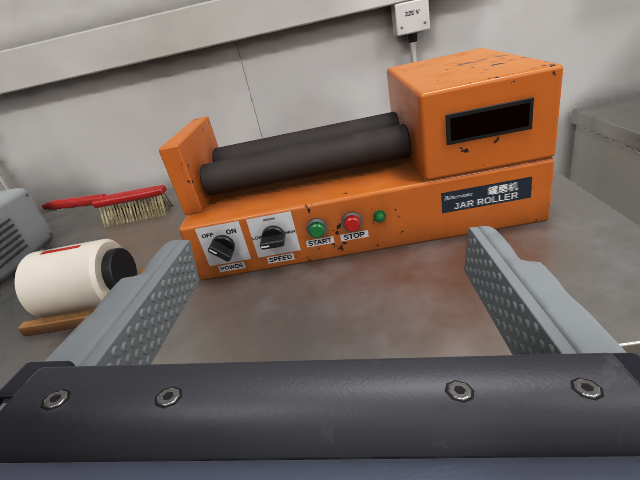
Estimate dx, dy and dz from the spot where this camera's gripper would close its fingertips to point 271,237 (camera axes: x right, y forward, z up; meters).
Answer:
(-0.070, 0.388, 0.010)

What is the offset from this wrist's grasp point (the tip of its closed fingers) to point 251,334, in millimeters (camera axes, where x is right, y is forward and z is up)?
(-86, 319, -108)

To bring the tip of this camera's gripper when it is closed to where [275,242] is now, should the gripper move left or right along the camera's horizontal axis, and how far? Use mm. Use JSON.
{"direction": "left", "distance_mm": 64}

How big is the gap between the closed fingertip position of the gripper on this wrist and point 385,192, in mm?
391

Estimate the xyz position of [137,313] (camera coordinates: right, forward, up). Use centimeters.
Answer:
(-5.5, 11.9, -2.2)

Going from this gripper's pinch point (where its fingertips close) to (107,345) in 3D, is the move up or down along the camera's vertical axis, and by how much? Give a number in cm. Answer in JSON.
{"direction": "down", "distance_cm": 2.2}

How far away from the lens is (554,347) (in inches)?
3.73

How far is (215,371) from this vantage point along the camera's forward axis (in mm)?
75

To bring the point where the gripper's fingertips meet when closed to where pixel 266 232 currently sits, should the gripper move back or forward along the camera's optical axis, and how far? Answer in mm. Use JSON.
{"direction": "forward", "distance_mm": 392}

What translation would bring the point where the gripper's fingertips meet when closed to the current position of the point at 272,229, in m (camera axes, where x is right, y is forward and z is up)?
(-0.069, 0.390, 0.021)

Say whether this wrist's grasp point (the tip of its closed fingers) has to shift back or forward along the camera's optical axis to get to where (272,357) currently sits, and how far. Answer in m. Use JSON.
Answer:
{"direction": "forward", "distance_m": 0.278}

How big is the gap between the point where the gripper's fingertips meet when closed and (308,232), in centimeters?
39.9

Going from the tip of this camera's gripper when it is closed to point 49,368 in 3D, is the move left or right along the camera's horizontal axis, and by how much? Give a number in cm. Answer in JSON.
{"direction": "left", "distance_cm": 5.7}

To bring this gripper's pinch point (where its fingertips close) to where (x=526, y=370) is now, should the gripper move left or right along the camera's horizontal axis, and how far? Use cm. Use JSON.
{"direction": "right", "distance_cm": 3.3}

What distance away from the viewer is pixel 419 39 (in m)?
0.886

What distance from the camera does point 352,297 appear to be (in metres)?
0.505

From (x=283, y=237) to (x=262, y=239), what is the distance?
3.0 centimetres

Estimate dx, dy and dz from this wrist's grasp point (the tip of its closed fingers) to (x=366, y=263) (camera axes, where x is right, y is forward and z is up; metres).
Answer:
(0.063, 0.401, -0.027)

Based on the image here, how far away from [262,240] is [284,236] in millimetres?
31

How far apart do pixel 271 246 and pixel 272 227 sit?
0.092ft
